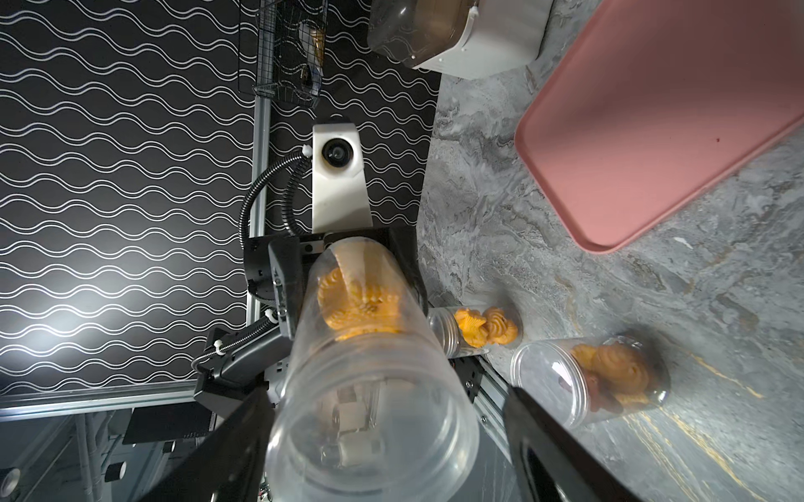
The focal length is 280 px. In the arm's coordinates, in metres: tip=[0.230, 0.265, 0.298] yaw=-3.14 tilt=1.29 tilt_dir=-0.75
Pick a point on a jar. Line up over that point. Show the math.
Jar: pixel (590, 379)
Spot straight below the gripper: (771, 368)
Offset right in the image ≈ -0.076 m
Offset up in the image ≈ -0.015 m
Image right, in the arm's axes = (cos(yaw), sin(yaw)) = (cos(-3.14), sin(-3.14)) = (-1.000, -0.002)
Image up, in the arm's axes = (-sin(yaw), cos(yaw)) = (0.002, -1.000)
Move = offset right · image right + offset up · image up = -0.076 · (-1.000, -0.002) + (-0.015) · (0.002, -1.000) = (0.076, 0.015) m
Target = tip + move = (0.230, 0.265) + (0.076, 0.015) = (0.306, 0.280) m
Length of the move = √(0.076² + 0.015²) = 0.077 m
Lined up before the move (within 0.02 m)? 0.077 ≥ 0.02, so no
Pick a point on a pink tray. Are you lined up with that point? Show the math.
Pink tray: pixel (671, 93)
Spot straight below the gripper: (771, 368)
Offset right in the image ≈ -0.008 m
Offset up in the image ≈ 0.218 m
Image right, in the arm's axes = (cos(yaw), sin(yaw)) = (cos(-3.14), sin(-3.14)) = (-1.000, -0.002)
Image up, in the arm's axes = (-sin(yaw), cos(yaw)) = (0.002, -1.000)
Move = offset right · image right + offset up · image up = -0.008 · (-1.000, -0.002) + 0.218 · (0.002, -1.000) = (0.008, -0.218) m
Target = tip + move = (0.230, 0.265) + (0.008, -0.218) = (0.238, 0.047) m
Length of the move = √(0.008² + (-0.218)²) = 0.218 m
Lined up (within 0.02 m)? 0.218 ≥ 0.02, so no
